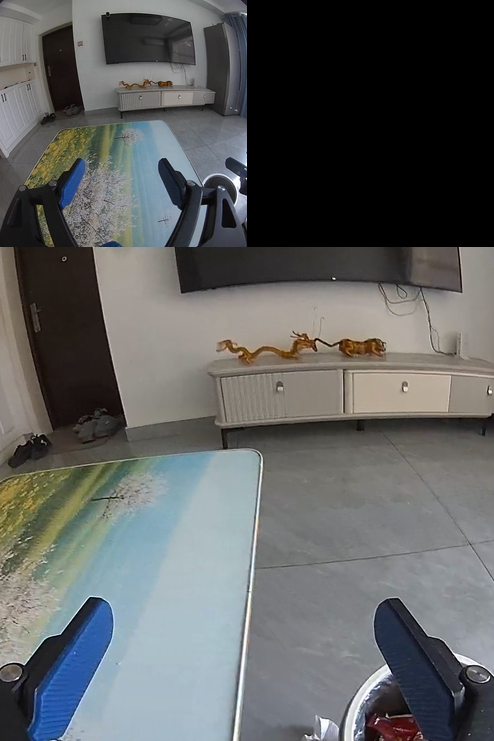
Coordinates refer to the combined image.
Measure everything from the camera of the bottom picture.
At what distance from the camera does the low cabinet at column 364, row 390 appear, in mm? Roughly 1548mm.
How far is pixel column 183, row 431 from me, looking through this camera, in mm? Roughly 1996mm.
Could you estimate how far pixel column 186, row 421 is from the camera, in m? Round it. Roughly 1.96m.
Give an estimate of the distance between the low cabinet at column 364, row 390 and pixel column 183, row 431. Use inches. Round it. Roughly 42in.
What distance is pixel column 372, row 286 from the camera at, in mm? Roughly 1521mm.
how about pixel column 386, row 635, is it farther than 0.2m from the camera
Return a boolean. False
